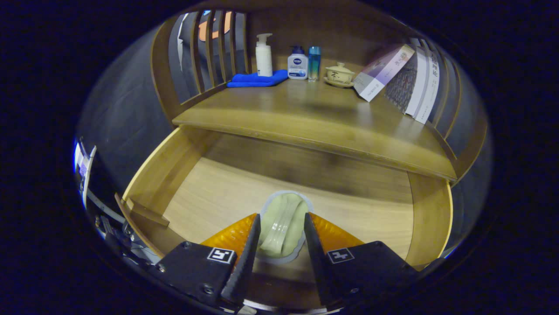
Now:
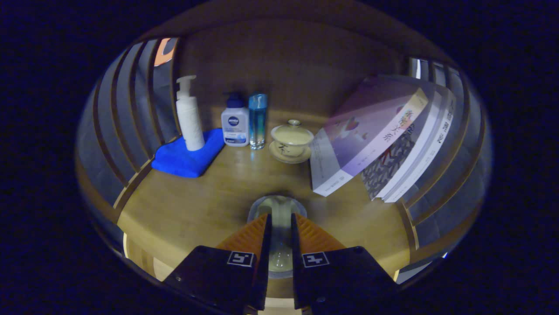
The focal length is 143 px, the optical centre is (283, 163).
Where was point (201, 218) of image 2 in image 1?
[277, 99]
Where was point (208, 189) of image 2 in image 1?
[281, 91]
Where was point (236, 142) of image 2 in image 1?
[297, 76]
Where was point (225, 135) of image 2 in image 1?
[289, 71]
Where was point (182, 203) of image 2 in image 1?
[259, 95]
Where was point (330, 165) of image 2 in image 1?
[368, 81]
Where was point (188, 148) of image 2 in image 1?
[261, 75]
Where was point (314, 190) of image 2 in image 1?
[359, 94]
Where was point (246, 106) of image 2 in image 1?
[306, 53]
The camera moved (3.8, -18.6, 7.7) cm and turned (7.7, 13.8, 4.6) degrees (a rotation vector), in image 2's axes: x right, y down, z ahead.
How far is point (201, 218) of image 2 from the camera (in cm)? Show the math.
Match in image 1: (277, 99)
Lens distortion: too large to triangulate
Estimated depth ≈ 16.4 cm
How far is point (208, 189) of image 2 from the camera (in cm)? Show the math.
Match in image 1: (281, 91)
Lens distortion: too large to triangulate
Estimated depth ≈ 20.7 cm
